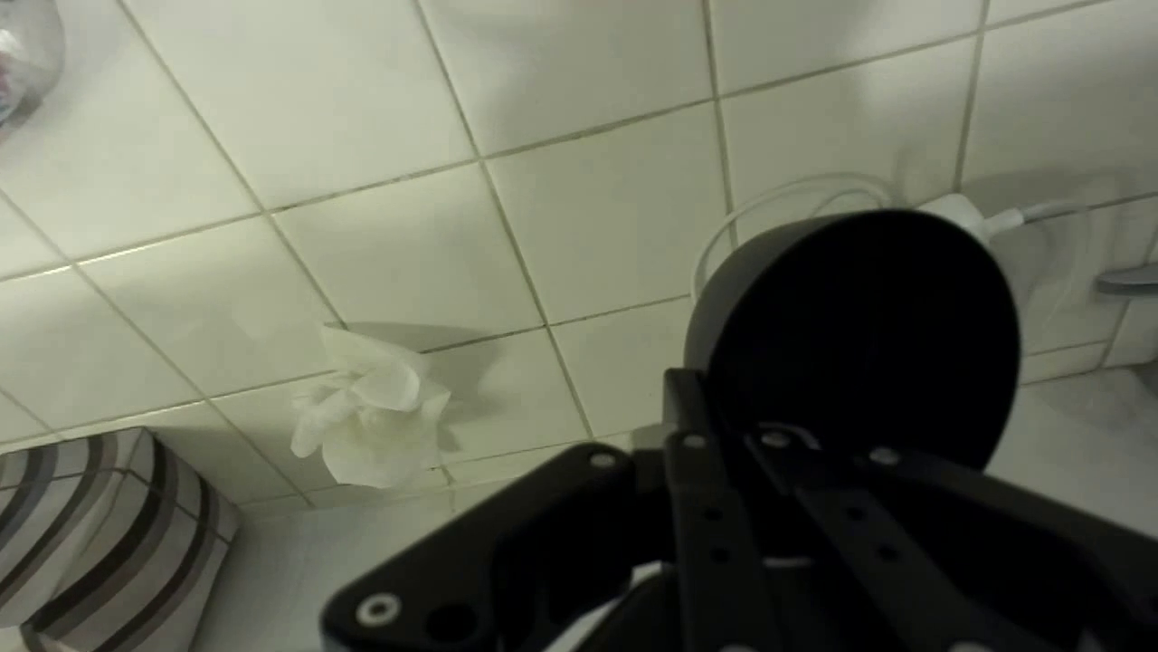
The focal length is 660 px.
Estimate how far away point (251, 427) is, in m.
0.436
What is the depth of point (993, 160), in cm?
32.6
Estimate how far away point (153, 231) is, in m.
0.332
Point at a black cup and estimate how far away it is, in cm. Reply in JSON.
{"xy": [859, 336], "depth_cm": 20.5}
